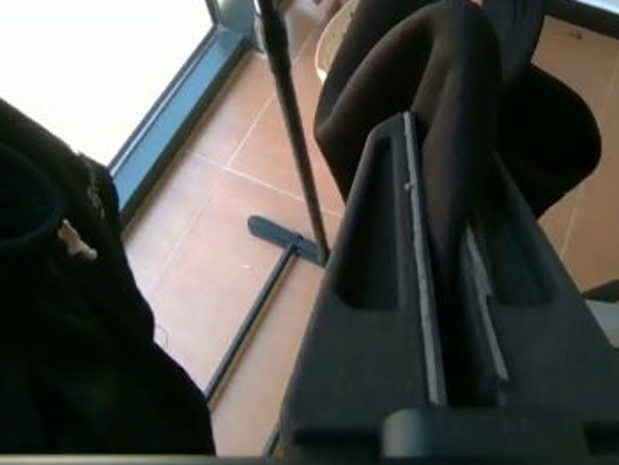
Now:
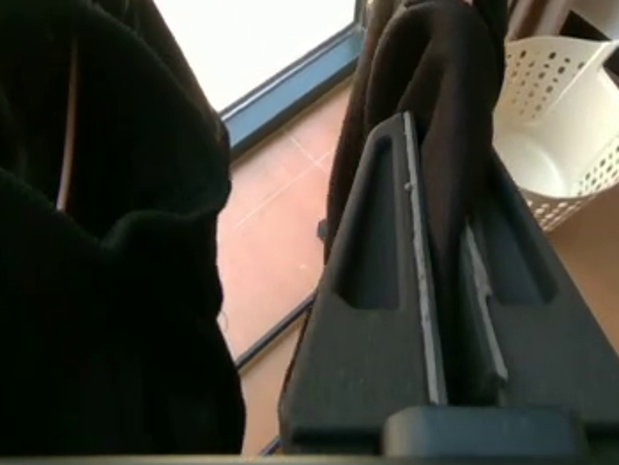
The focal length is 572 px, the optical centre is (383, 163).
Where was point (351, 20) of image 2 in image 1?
[212, 22]
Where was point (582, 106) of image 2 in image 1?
hidden
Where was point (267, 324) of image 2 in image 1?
[231, 330]
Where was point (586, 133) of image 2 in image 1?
hidden
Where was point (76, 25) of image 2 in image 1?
out of view
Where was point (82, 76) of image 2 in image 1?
out of view
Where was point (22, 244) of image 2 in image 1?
out of view
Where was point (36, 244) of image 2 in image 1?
out of view
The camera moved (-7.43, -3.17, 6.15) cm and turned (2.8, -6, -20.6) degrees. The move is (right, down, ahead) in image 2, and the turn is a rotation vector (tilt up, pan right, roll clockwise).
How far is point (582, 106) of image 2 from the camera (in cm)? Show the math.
Match in image 1: hidden, so can't triangulate
Estimated depth: about 132.4 cm
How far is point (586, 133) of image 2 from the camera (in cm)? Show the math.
Match in image 1: hidden, so can't triangulate
Estimated depth: about 132.6 cm
